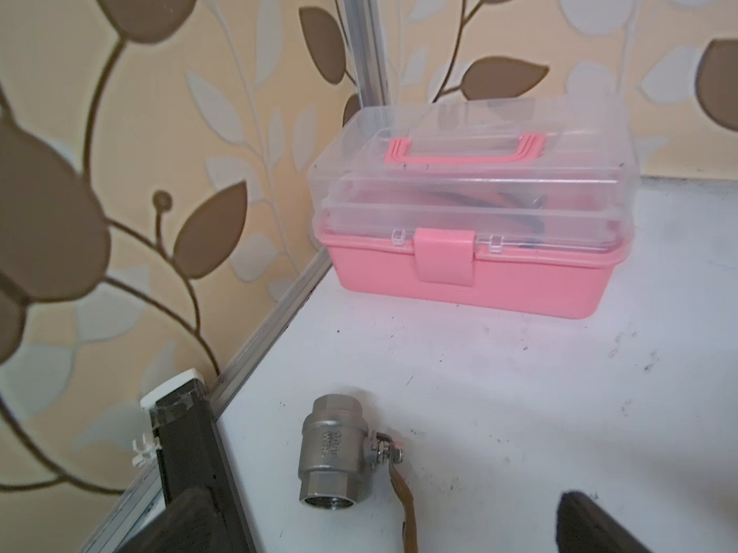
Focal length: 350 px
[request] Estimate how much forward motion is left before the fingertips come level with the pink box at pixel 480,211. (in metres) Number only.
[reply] 0.210
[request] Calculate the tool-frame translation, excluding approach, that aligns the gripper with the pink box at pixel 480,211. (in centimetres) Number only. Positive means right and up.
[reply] 7.2, 2.8
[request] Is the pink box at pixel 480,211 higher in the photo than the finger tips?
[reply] yes
